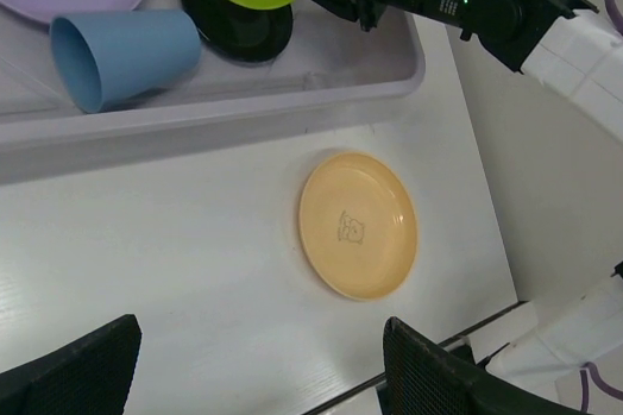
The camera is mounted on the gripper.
How long is the blue cup physically? Answer: 143mm
Which is further off, the blue cup or the yellow plate near (357,224)? Answer: the yellow plate
